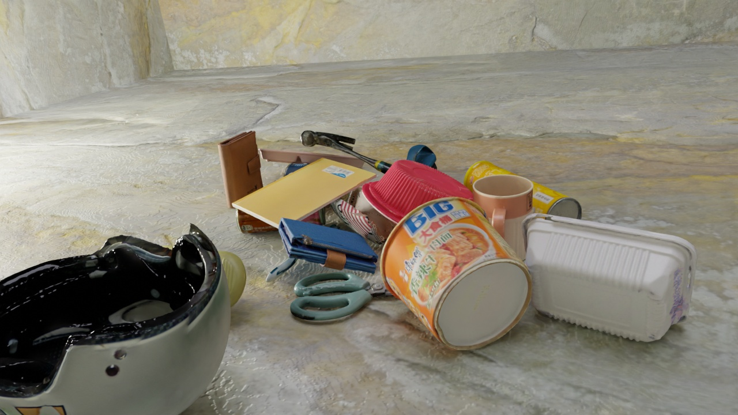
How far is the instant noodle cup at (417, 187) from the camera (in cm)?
80.8
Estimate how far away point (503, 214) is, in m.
0.70
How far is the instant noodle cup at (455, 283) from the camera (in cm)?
59.4
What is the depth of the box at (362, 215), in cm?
87.4
